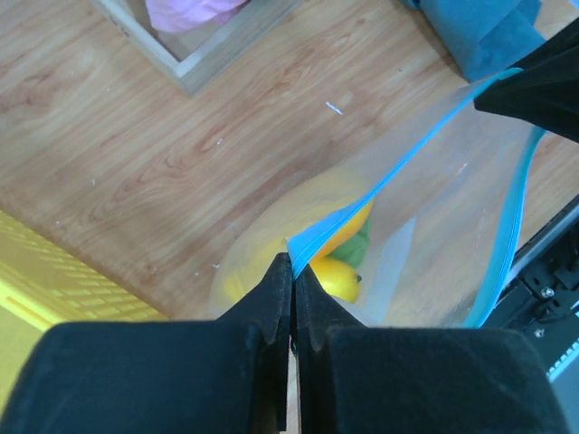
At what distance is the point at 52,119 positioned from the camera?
44.6cm

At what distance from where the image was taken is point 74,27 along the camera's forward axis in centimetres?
46.4

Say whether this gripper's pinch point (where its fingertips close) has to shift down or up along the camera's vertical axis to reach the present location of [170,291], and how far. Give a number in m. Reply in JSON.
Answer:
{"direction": "down", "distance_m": 0.067}

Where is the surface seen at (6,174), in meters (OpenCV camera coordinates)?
(-0.359, -0.057, 0.434)

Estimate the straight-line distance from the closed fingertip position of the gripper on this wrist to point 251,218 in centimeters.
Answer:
29.4

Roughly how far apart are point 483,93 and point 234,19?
0.326m

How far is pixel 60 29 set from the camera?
0.463 metres

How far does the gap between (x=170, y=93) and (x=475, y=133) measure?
404 mm

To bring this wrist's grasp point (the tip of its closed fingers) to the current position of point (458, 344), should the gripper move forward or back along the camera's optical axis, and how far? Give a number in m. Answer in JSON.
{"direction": "back", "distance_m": 0.116}

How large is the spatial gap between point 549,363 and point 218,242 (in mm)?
429

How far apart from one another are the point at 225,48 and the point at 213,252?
25.1 centimetres

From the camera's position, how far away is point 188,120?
0.453 meters

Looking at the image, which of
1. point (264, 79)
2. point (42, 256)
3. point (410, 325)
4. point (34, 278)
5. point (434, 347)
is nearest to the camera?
point (434, 347)

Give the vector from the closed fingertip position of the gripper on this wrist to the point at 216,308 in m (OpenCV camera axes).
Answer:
(-0.089, 0.083, 0.255)

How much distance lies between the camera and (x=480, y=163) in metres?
0.460

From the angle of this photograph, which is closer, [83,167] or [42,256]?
[42,256]

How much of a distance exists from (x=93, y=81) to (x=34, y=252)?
0.251 m

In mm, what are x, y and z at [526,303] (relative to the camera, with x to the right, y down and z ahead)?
(289, 104, 435)

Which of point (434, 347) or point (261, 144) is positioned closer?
point (434, 347)

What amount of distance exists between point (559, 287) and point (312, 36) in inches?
17.85

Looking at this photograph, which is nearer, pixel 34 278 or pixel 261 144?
pixel 34 278

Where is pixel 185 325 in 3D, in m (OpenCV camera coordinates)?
(-0.011, 0.010, 0.035)

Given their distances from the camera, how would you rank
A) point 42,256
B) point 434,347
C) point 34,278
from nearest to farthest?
point 434,347
point 34,278
point 42,256

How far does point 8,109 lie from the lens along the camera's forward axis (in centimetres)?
44.5

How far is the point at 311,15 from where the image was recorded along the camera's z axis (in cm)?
48.0

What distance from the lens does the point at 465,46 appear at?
443 mm

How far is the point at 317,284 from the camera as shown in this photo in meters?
0.110
